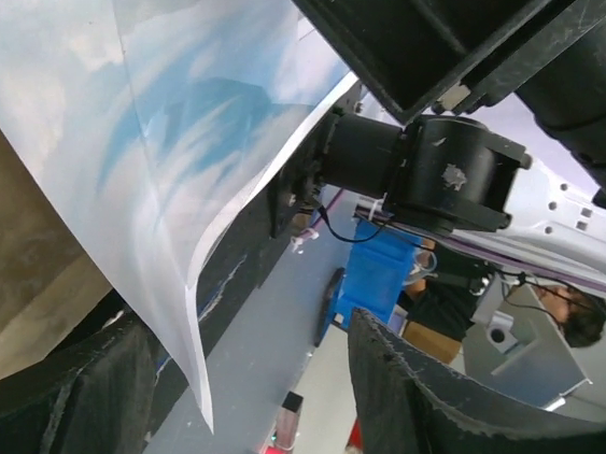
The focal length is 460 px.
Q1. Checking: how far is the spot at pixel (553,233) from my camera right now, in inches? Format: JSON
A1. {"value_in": 14.4}

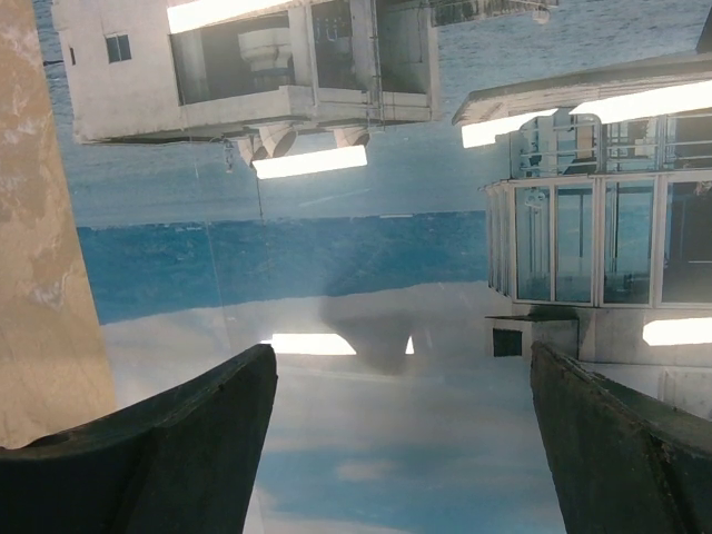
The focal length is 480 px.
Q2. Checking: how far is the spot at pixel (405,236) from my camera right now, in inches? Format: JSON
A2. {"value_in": 6.1}

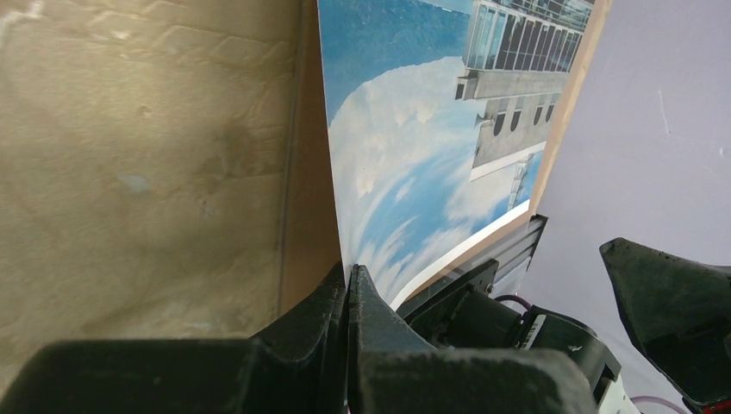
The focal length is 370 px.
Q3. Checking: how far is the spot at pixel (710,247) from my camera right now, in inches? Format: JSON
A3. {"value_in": 18.9}

